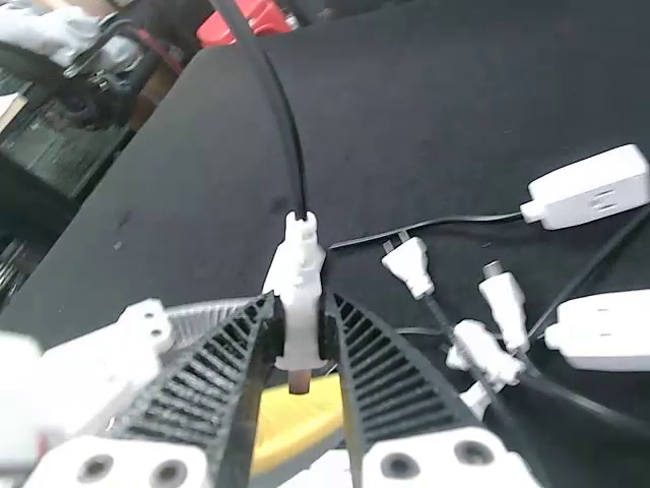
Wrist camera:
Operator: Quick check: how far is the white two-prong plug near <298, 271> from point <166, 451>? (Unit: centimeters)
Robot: Best guess: 5.7 cm.
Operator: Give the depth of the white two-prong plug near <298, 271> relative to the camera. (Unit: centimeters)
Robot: Looks like 12.2 cm.
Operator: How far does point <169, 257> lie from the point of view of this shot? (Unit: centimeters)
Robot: Looks like 43.3 cm.
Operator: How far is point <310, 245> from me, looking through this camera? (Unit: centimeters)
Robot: That's 11.9 cm.
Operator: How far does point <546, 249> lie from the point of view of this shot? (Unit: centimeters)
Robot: It's 24.8 cm away.
